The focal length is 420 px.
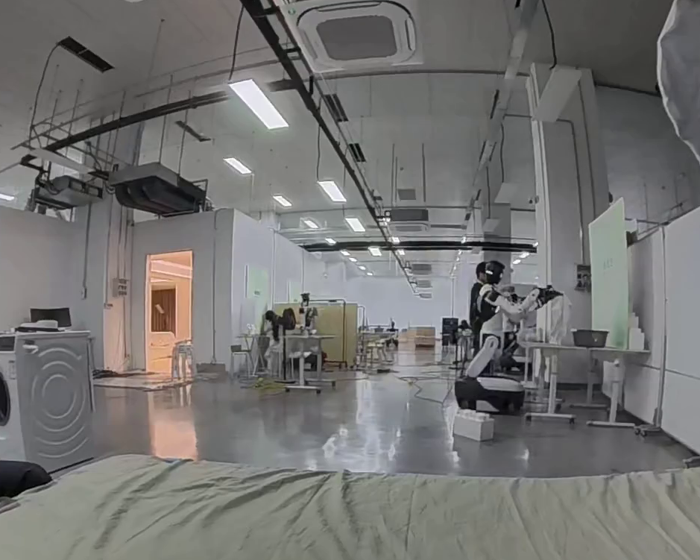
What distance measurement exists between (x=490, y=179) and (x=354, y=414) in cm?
529.5

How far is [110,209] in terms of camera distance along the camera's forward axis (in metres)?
7.040

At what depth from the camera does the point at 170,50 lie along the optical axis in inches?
199.70

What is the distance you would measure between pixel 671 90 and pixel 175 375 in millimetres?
6703

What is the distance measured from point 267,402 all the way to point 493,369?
261.9 centimetres

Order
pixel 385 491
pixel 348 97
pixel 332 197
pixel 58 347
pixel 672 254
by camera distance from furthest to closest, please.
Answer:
pixel 332 197 → pixel 348 97 → pixel 672 254 → pixel 58 347 → pixel 385 491

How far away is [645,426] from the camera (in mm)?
3003

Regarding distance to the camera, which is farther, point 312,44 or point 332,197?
point 332,197

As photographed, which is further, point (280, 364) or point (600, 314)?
point (280, 364)

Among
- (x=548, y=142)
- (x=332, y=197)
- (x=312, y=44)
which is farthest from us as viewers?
(x=332, y=197)

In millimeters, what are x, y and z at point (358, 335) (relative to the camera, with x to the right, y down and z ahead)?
(157, 980, 7445)

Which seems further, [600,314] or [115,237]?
[115,237]

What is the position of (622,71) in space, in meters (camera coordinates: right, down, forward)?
(4.063, -3.475, 5.310)

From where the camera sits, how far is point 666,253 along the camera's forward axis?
9.655 ft

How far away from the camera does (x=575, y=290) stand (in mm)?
5417

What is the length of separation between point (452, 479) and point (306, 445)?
2.386 m

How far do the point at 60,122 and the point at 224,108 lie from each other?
2856mm

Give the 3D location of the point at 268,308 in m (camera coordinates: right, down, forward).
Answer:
(-1.532, 0.507, 7.939)

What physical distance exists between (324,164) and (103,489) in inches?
295.40

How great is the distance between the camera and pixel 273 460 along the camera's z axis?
2.720 m

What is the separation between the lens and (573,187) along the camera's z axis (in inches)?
226.01

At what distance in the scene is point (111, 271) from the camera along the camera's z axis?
6.995 m

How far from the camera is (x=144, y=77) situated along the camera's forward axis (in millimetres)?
5536
